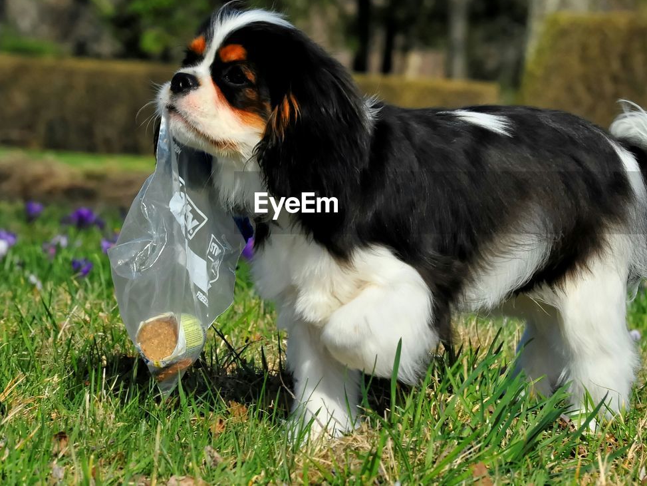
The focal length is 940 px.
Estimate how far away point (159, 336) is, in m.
3.01
